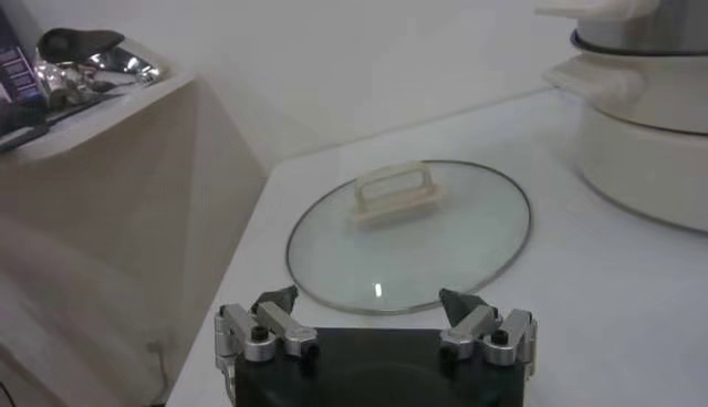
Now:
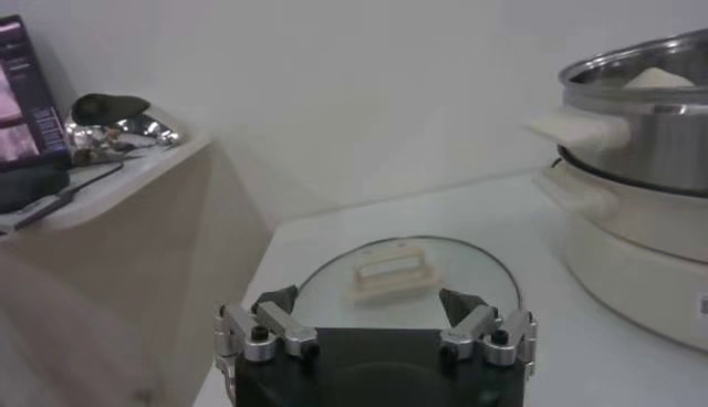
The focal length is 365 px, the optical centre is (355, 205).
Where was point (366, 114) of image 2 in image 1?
[359, 38]
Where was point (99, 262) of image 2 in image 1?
[93, 217]
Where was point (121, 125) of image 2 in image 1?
[96, 62]
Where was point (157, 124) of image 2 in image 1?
[136, 60]
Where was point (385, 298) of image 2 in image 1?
[389, 220]
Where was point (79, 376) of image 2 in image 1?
[90, 332]
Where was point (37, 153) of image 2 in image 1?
[9, 100]
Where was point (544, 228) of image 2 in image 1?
[553, 143]
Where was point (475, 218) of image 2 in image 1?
[478, 140]
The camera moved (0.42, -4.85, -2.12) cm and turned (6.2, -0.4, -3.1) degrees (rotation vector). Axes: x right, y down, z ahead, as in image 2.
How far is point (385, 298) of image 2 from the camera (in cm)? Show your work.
In image 1: (389, 220)
Lens distortion: small
With the camera's turn undone = (389, 220) rotated by (-6.2, 0.4, 3.1) degrees = (390, 262)
Parallax in y = 262 − 298 = -36 px
Pixels from centre = 262 − 205 = 57 px
Depth = (focal length × move down − pixels from centre × move ahead) ÷ parallax = (365 × (-4.85) − 57 × (-2.12)) ÷ (-36) = (-1770.25 − (-120.84)) ÷ (-36) = -1649.41 ÷ (-36) = 45.8 cm
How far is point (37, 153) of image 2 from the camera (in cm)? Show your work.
In image 1: (9, 100)
Lens distortion: small
With the camera's turn undone = (9, 100) rotated by (-6.2, 0.4, 3.1) degrees = (28, 124)
Parallax in y = 124 − 153 = -29 px
Pixels from centre = 124 − 205 = -81 px
Depth = (focal length × move down − pixels from centre × move ahead) ÷ parallax = (365 × (-4.85) − (-81) × (-2.12)) ÷ (-29) = (-1770.25 − 171.72) ÷ (-29) = -1941.97 ÷ (-29) = 67.0 cm
